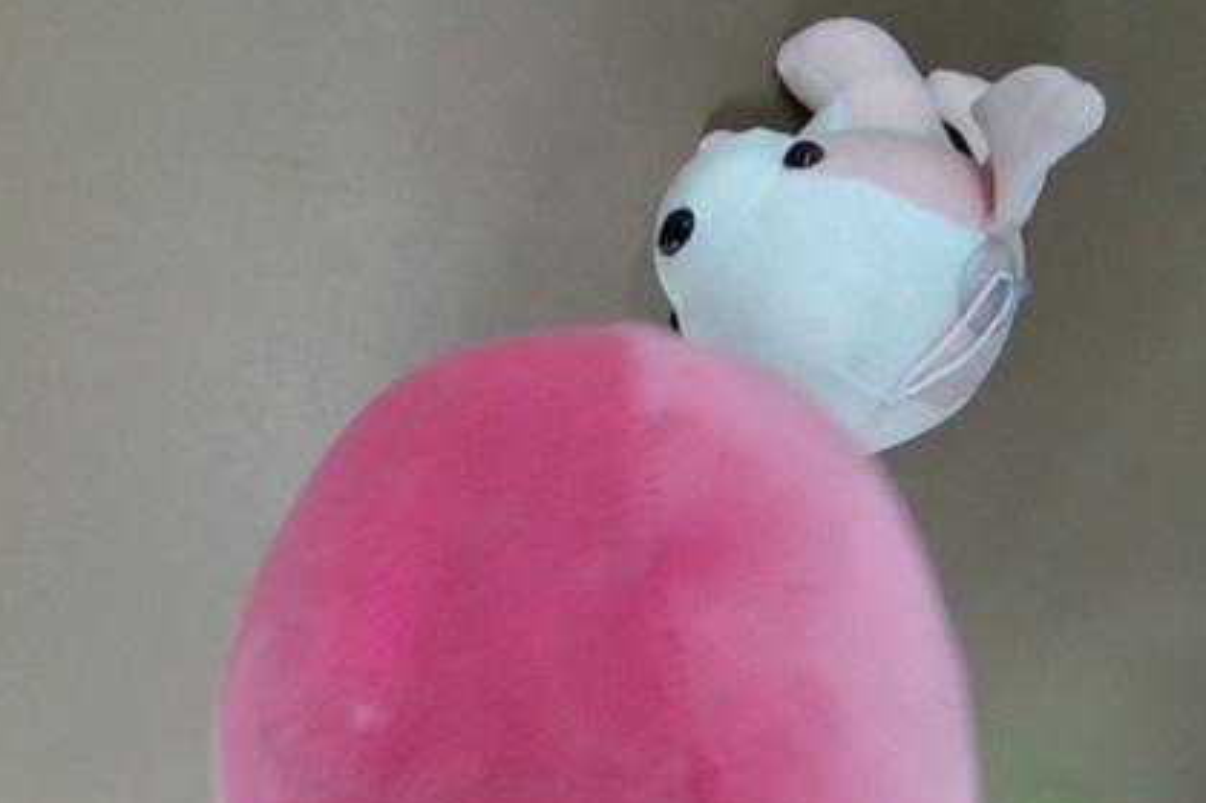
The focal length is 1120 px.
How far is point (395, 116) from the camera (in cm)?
44.6
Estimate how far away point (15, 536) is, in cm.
61.9
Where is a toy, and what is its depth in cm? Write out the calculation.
Position in the image: (844, 251)
Edges: (754, 130), (1022, 294)
Apparent size = sqrt((1022 - 754)^2 + (294 - 130)^2) = 314 px
Real size: about 9.3 cm
Distance = focal length * real size / apparent size = 1120 * 9.3 / 314 = 33.2 cm
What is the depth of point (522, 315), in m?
0.504
